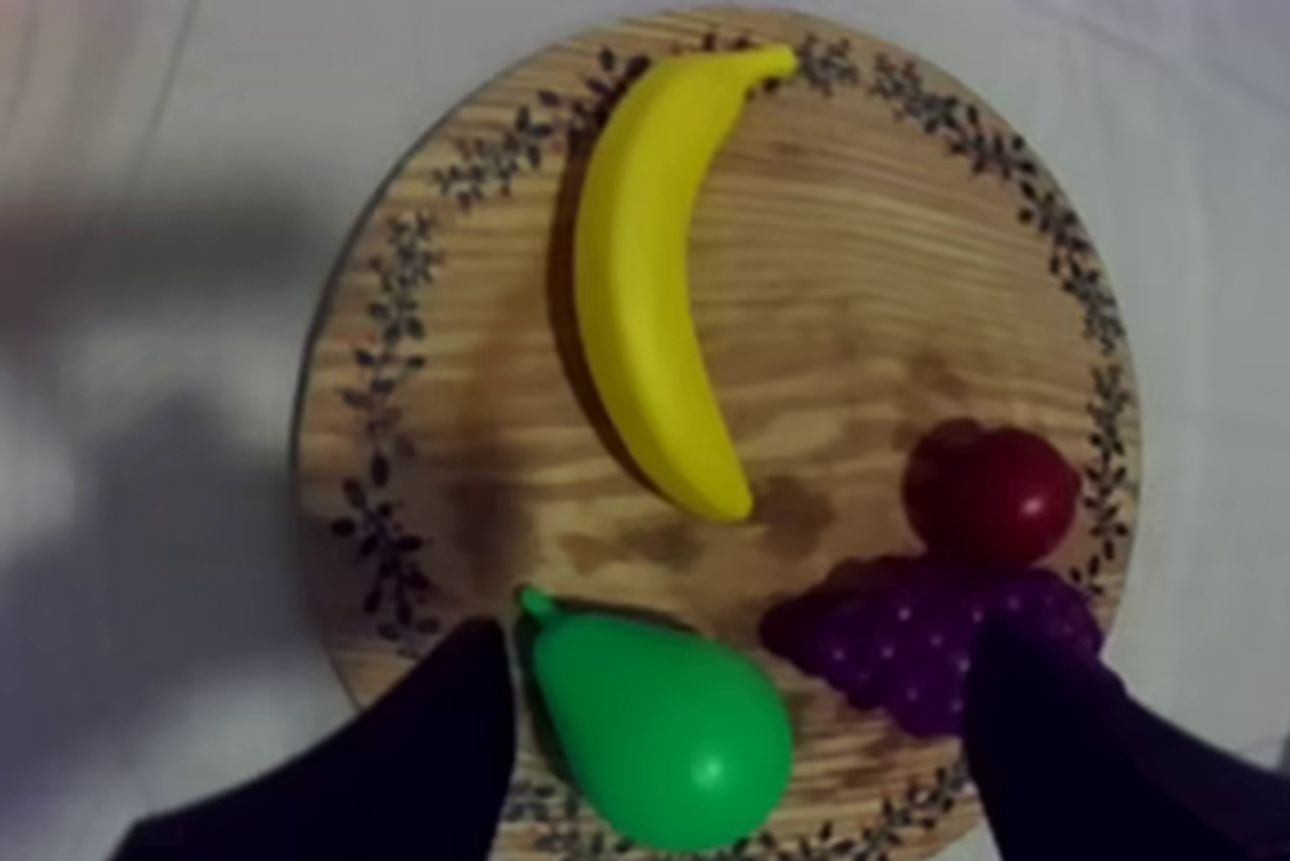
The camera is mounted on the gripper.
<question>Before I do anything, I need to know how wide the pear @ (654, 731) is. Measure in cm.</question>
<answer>I'd put it at 7.7 cm.</answer>
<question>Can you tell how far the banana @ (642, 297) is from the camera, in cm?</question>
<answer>Its depth is about 26.8 cm.</answer>
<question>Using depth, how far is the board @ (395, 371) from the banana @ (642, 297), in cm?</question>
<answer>About 7.8 cm, straight-line.</answer>
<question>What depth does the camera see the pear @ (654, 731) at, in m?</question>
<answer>It's roughly 0.259 m from the lens.</answer>
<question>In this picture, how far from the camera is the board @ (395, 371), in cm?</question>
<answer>Roughly 27.2 cm.</answer>
